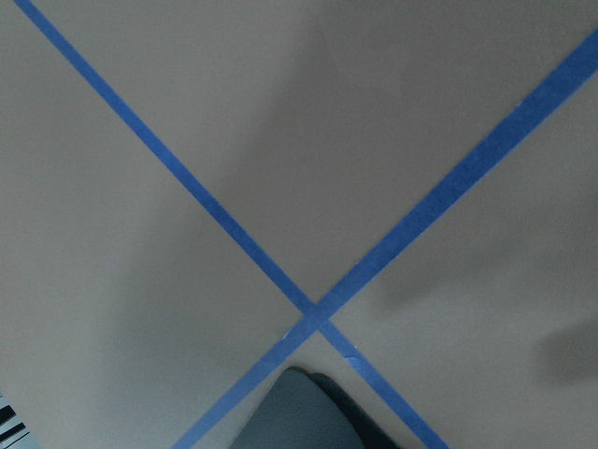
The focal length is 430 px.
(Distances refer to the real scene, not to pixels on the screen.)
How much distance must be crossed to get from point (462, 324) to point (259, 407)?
139 mm

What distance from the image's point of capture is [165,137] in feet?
0.784

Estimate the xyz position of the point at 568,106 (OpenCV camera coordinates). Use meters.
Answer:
(0.090, -0.039, 0.144)

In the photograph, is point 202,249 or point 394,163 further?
point 202,249

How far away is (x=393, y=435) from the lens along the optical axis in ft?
0.716

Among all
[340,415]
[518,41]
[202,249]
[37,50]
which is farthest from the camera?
[37,50]

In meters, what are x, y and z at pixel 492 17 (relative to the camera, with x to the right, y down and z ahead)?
(0.066, -0.071, 0.147)

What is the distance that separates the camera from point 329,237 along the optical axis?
20.4 centimetres

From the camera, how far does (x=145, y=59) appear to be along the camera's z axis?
0.757 feet

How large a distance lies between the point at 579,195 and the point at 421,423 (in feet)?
0.417

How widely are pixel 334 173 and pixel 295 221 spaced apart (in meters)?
0.033

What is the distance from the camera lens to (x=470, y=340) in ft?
0.603

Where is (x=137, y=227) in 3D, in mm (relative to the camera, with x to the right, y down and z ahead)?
(-102, 3, 272)

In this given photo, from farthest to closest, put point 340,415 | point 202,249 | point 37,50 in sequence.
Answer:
point 37,50 > point 202,249 > point 340,415

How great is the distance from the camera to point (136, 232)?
0.899 feet

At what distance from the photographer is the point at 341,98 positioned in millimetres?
183

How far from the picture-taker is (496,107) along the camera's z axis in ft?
0.507

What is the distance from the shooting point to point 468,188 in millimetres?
167

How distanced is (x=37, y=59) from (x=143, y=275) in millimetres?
154

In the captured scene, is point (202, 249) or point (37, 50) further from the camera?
point (37, 50)

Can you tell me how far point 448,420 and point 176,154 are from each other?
192 mm

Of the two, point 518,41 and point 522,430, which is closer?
point 518,41

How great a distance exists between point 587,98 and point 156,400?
31.8 cm
